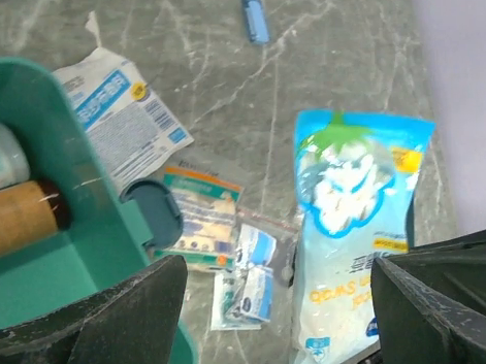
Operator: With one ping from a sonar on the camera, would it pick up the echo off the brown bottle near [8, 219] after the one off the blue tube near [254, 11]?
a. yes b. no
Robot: b
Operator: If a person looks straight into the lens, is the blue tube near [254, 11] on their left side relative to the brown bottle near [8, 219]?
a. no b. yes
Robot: b
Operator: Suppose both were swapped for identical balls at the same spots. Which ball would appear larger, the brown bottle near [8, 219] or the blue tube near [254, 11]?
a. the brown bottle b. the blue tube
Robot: a
